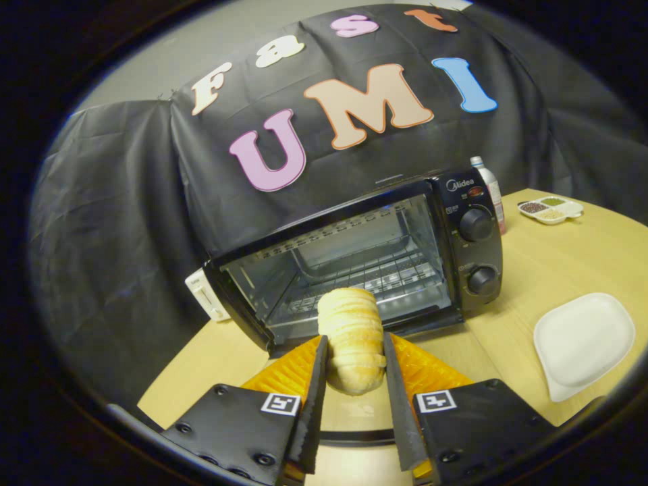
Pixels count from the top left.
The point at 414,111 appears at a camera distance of 21.2 inches.
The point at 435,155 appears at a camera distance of 23.0 inches.
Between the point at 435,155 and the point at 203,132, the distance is 37.9 inches.
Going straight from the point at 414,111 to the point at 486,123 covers 10.1 inches.
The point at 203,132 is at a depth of 30.4 inches.
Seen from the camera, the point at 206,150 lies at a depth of 31.3 inches.
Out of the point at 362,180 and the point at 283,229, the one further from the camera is the point at 362,180.
